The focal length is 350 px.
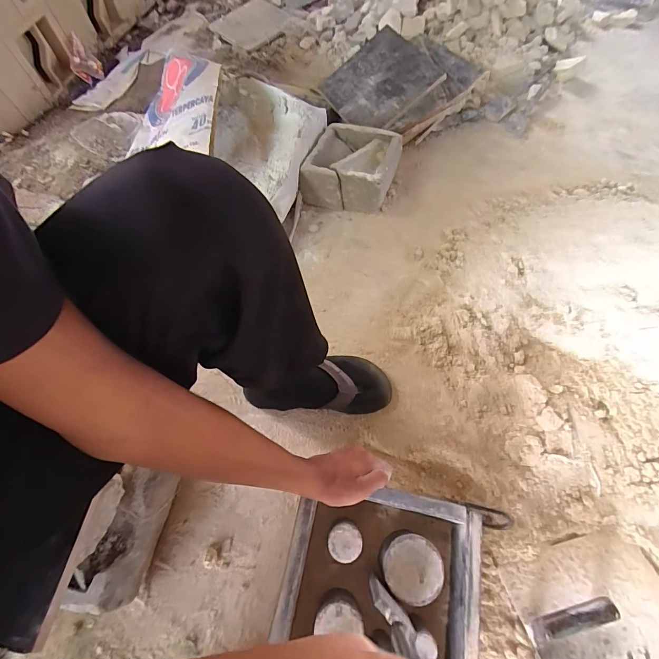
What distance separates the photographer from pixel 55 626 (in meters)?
0.520

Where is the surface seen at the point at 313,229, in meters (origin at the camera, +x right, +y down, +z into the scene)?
(-0.037, -0.241, 0.852)

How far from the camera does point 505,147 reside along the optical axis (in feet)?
3.134

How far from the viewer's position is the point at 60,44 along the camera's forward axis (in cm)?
103.9

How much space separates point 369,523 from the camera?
524 millimetres

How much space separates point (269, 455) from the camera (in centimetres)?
37.6

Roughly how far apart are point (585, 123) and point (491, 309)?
722 mm

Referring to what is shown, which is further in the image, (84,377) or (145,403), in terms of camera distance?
(145,403)

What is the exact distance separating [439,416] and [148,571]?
534mm

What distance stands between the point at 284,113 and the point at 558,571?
1054 mm

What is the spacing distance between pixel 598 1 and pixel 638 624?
2.043 meters

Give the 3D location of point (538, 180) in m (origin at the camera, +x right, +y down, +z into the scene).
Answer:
(0.516, -0.369, 0.878)

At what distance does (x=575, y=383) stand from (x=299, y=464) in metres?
0.504

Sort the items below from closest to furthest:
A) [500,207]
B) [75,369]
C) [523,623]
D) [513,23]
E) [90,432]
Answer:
[75,369], [90,432], [523,623], [500,207], [513,23]

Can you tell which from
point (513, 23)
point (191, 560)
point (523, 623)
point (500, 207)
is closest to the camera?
point (523, 623)

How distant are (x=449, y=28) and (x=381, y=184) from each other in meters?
0.809

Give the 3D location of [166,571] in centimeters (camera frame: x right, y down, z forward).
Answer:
(-25.4, 37.6, 55.1)

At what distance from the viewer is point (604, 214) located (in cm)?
73.4

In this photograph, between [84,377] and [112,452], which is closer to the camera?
[84,377]

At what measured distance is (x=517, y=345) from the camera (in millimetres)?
667

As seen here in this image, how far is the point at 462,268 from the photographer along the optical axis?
75.5 cm

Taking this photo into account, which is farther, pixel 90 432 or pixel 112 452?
pixel 112 452

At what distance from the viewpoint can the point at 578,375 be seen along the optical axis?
617 millimetres
